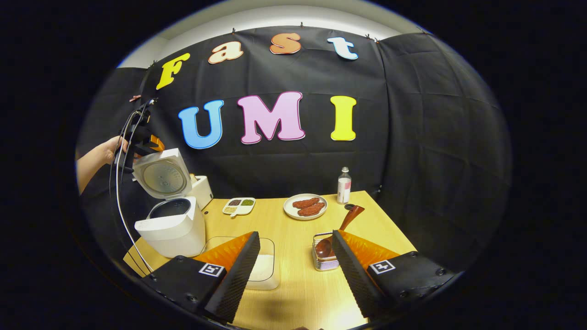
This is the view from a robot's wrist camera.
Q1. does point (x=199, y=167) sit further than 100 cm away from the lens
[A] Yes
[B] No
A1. B

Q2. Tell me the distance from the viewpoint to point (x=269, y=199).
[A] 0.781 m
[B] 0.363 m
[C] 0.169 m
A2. A

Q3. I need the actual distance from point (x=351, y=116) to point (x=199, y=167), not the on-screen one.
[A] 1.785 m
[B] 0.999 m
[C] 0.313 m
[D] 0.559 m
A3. B

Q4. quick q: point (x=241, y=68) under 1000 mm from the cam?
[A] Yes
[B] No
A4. A

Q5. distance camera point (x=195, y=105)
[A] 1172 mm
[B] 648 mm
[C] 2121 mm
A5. B

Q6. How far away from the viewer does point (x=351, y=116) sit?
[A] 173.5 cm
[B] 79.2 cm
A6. B

